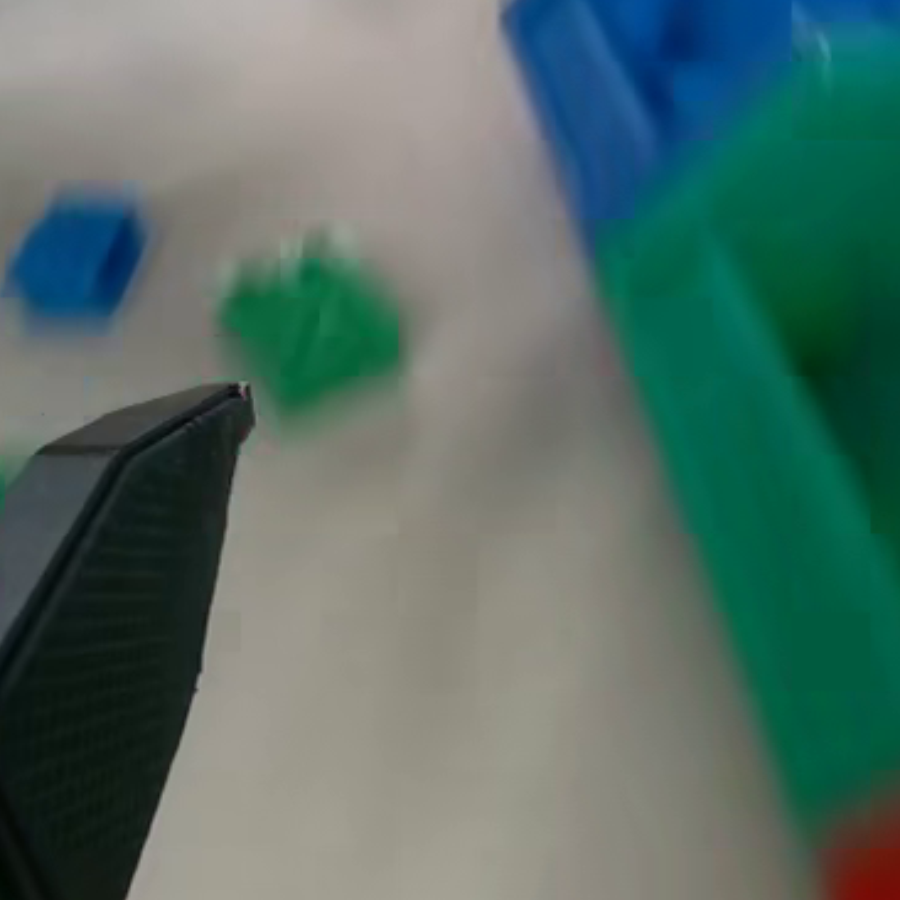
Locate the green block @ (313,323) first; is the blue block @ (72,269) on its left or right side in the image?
Left.

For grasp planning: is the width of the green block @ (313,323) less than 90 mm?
Yes.

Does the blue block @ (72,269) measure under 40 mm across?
Yes.

